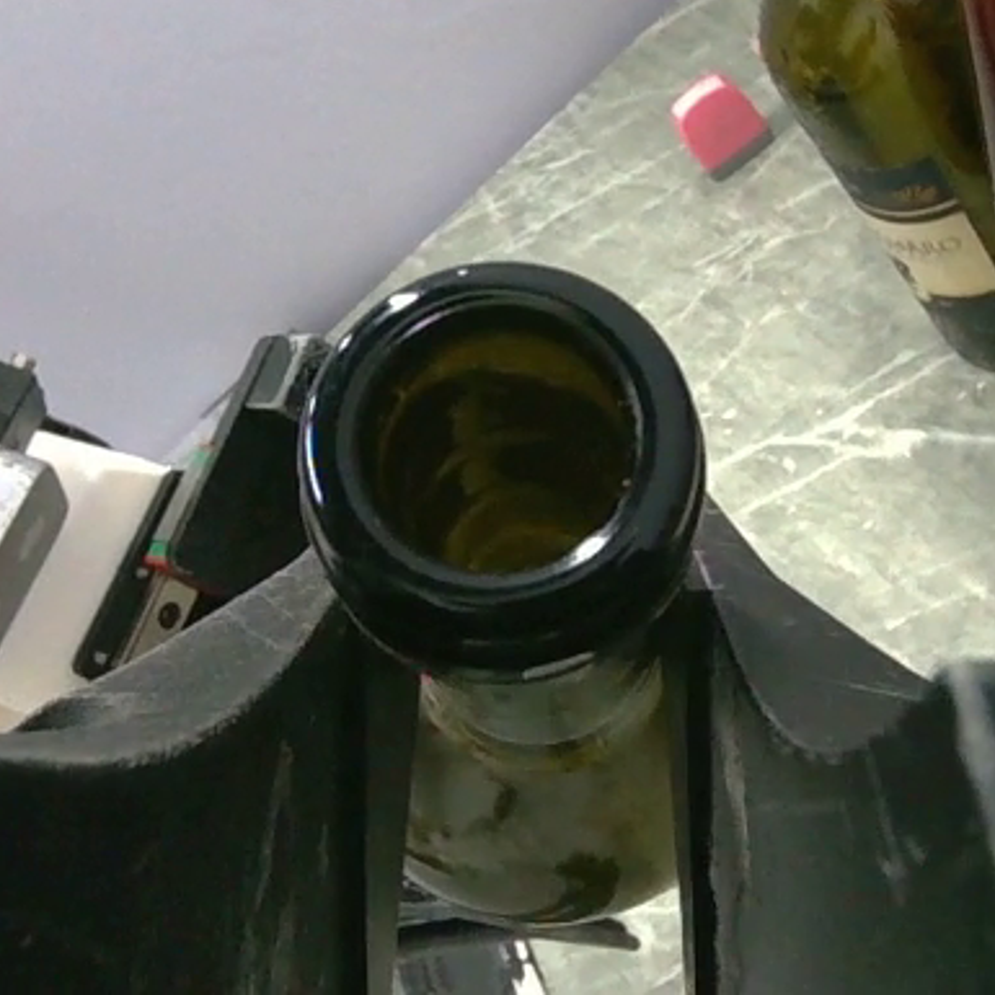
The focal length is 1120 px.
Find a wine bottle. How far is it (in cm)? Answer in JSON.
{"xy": [505, 450], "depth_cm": 12.2}
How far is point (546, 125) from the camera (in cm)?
78.1
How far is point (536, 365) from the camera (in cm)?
11.1
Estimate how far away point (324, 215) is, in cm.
77.3
